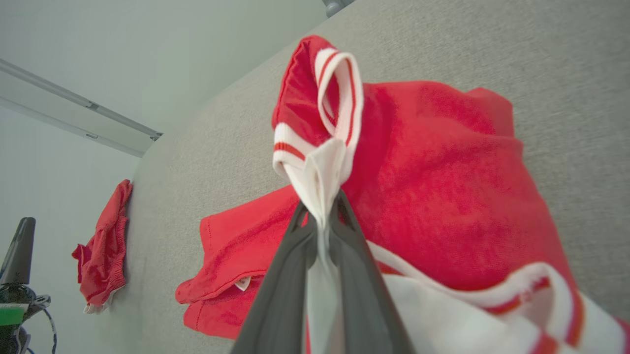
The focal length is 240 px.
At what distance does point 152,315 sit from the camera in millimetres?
334

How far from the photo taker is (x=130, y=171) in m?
1.019

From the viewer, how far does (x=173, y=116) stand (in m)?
0.992

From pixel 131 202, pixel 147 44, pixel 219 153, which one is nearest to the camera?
pixel 219 153

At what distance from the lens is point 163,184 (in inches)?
17.50

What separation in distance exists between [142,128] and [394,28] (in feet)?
3.912

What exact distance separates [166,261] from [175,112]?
81.6cm

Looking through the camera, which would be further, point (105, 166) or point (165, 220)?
point (105, 166)

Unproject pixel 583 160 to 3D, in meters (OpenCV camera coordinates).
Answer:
(0.139, -0.008, 0.118)

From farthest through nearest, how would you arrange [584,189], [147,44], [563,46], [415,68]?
1. [147,44]
2. [415,68]
3. [563,46]
4. [584,189]

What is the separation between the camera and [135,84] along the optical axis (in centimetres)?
83.1

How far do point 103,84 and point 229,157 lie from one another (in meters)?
0.871

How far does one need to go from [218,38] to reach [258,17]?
138 millimetres

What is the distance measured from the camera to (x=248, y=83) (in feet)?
1.280

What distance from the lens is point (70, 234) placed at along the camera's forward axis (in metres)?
0.805

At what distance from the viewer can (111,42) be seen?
675mm

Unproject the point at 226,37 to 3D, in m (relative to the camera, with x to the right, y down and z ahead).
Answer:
(-0.239, -0.380, 0.655)

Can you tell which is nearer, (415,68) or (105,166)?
(415,68)

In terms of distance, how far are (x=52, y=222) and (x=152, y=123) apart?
1.655ft

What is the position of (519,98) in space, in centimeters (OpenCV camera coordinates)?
(12.7, -4.8, 14.5)

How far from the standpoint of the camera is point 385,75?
8.33 inches

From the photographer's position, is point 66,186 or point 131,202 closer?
point 131,202
